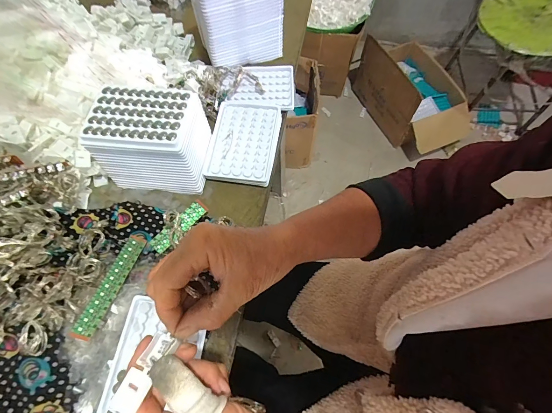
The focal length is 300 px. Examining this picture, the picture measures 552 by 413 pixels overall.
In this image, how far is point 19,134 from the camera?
41.2 cm

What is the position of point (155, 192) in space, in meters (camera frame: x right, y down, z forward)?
(-0.176, -0.021, 0.431)

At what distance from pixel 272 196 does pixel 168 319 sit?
0.989 meters

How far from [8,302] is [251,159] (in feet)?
1.064

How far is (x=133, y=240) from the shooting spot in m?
0.384

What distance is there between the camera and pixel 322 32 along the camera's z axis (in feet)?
3.849

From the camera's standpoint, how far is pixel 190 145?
1.229 feet

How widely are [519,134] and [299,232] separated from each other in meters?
1.535

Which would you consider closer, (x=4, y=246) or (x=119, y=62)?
(x=4, y=246)

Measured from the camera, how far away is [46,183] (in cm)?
38.4

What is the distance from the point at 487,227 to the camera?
0.735ft

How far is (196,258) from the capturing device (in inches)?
8.42

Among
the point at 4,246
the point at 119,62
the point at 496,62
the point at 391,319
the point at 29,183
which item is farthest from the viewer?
the point at 496,62

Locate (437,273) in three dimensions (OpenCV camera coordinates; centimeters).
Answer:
(12.5, 5.2, 22.8)

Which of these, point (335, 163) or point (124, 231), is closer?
point (124, 231)

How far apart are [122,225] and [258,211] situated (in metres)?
0.186

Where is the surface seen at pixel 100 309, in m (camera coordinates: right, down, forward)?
(-0.199, 0.117, 0.335)

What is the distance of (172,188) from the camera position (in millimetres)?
424

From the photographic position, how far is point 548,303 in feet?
0.541

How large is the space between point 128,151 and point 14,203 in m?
0.141

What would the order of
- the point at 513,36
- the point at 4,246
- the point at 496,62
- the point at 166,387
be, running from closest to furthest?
the point at 166,387, the point at 4,246, the point at 513,36, the point at 496,62

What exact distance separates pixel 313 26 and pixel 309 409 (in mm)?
1282
